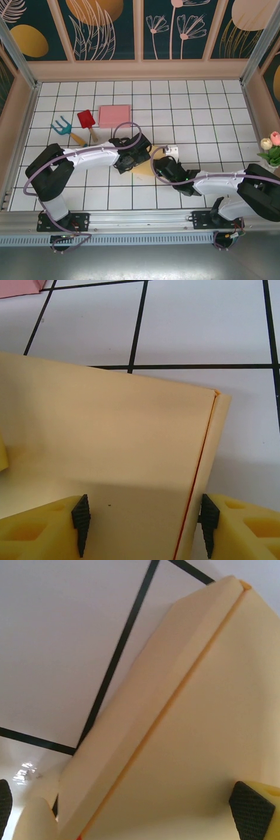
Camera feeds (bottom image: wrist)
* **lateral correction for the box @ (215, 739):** 3.5 cm right
